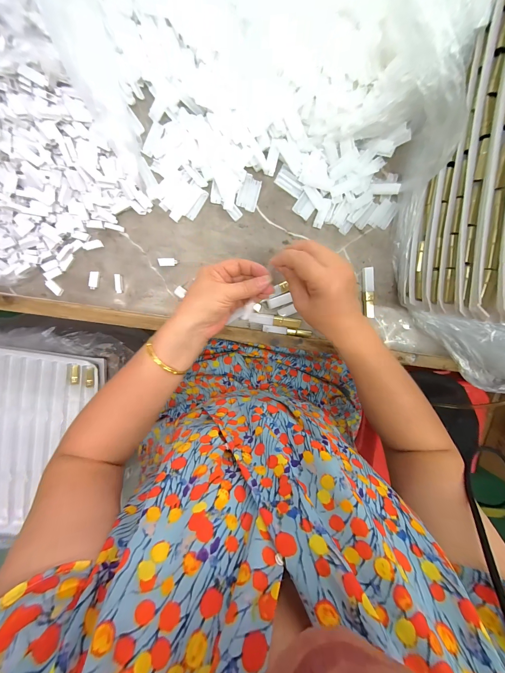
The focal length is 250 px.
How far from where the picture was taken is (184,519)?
0.188 metres

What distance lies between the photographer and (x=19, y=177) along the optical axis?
0.290m

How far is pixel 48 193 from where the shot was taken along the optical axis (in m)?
0.306

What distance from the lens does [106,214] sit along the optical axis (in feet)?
1.092

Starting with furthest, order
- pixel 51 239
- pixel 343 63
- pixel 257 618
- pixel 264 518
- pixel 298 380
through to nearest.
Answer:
1. pixel 298 380
2. pixel 51 239
3. pixel 343 63
4. pixel 264 518
5. pixel 257 618

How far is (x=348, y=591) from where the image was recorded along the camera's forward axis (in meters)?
0.155

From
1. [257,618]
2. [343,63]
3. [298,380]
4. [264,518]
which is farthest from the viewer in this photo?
[298,380]

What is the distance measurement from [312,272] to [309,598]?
9.62 inches

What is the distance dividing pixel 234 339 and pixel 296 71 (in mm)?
333

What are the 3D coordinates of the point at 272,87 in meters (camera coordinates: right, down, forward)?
(0.024, -0.296, 0.299)

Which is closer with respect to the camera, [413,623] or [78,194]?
[413,623]

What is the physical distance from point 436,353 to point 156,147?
0.515 meters

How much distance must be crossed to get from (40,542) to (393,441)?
1.233 feet

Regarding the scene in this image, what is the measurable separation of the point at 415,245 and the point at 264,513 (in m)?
0.375

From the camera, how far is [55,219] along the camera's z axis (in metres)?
0.326

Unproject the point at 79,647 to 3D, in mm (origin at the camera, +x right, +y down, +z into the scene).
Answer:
(-96, 172, 139)

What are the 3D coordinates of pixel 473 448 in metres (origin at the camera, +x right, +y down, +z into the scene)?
(0.502, 0.254, 0.571)

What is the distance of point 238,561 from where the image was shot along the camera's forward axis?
0.177 m

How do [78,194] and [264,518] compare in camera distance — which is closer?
[264,518]

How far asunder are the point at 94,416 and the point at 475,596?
373 millimetres

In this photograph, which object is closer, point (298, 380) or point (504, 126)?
point (504, 126)

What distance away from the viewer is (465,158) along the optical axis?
0.899 ft

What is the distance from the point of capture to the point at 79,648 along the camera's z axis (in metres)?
0.139
